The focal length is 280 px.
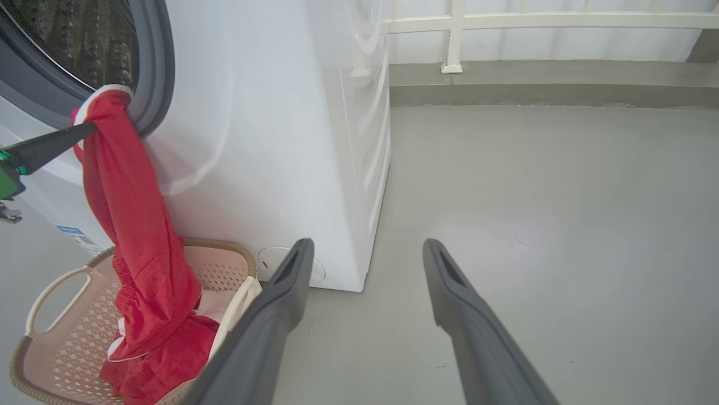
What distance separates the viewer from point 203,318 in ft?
1.370

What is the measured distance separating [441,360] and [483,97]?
34.23 inches

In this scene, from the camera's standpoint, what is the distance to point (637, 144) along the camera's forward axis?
2.367 ft

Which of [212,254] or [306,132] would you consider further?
[212,254]

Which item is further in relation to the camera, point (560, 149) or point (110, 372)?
point (560, 149)

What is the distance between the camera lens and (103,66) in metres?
0.508

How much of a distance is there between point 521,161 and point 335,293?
594 millimetres

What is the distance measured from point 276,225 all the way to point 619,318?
1.758 ft

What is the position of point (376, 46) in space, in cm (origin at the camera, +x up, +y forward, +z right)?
(27.7, 42.8, 2.7)

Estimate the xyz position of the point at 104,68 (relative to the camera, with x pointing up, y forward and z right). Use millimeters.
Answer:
(300, 509, -487)

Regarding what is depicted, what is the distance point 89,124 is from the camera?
26.7cm

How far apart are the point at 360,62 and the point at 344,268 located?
276 mm

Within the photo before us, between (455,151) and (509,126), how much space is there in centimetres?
22.7

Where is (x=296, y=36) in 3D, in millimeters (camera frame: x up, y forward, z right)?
(140, 204, -47)

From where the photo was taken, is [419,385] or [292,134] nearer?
[292,134]

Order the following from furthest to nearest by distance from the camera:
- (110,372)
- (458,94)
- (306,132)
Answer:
(458,94) → (110,372) → (306,132)

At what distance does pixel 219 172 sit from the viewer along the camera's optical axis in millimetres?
320

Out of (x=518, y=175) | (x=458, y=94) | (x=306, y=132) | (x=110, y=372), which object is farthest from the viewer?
(x=458, y=94)

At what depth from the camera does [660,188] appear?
0.597 metres

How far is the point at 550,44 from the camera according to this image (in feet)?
3.225

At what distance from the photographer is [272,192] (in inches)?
12.87

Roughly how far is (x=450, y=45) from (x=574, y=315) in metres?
0.923

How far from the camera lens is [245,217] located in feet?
1.215
